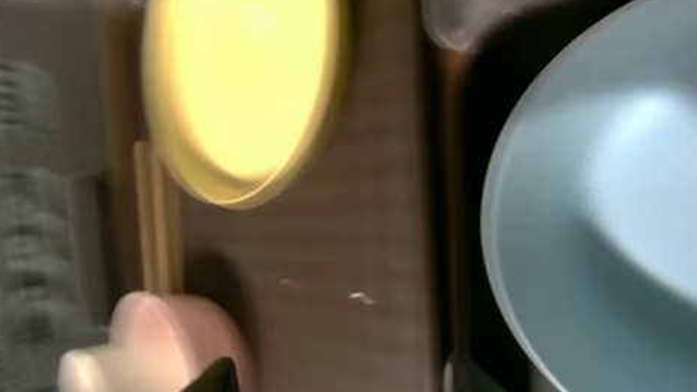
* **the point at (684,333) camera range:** 0.152 metres
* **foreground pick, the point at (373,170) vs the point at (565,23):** the point at (565,23)
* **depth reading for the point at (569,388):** 0.137 metres
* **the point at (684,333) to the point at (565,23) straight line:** 0.106 metres
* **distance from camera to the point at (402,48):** 0.222 metres
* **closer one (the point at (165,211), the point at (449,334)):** the point at (449,334)
